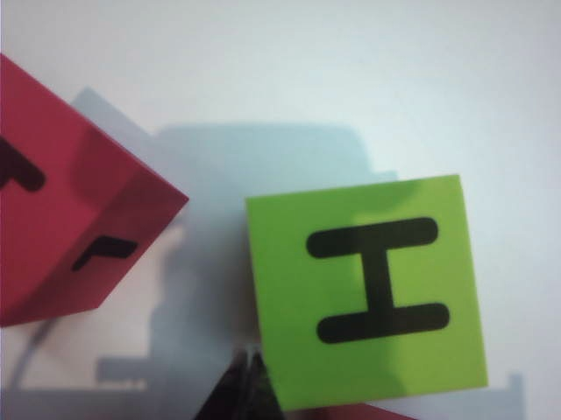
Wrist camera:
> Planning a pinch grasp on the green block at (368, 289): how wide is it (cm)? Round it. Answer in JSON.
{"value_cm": 5}
